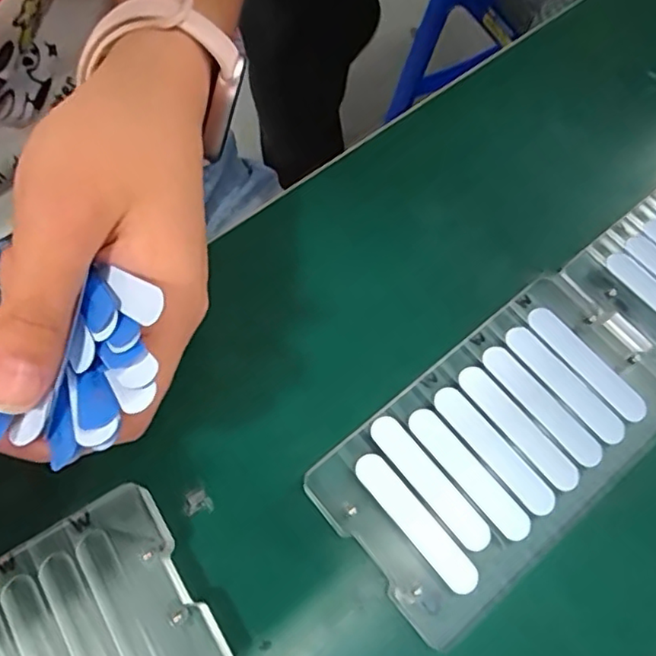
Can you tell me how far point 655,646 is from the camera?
18.4 centimetres

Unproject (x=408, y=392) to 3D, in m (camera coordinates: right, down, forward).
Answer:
(0.028, 0.022, 0.206)

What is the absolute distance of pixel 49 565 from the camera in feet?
0.594

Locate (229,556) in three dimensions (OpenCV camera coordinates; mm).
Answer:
(-32, 74, 194)

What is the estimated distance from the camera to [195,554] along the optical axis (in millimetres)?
194

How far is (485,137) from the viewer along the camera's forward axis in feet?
0.897

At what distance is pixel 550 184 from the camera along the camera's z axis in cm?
26.2

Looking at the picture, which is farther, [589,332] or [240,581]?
[589,332]

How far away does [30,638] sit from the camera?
0.571ft

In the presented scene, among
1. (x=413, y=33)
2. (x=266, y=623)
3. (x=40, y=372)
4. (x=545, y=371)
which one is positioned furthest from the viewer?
(x=413, y=33)

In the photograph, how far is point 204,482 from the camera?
0.666 feet

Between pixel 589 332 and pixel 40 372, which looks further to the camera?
pixel 589 332

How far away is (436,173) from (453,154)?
0.014 m

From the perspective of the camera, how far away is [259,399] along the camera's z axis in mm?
211

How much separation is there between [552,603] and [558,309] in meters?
0.100

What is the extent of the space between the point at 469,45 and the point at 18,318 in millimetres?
817

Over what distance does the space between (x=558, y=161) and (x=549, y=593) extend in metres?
0.179

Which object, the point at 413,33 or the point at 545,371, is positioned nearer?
the point at 545,371

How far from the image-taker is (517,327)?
8.47 inches

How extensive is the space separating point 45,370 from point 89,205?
0.045 metres

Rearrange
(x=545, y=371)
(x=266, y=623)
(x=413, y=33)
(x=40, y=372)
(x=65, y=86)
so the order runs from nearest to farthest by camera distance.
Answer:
1. (x=40, y=372)
2. (x=266, y=623)
3. (x=545, y=371)
4. (x=65, y=86)
5. (x=413, y=33)

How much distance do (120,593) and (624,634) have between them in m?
0.155

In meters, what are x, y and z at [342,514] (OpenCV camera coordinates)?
(0.005, 0.060, 0.192)
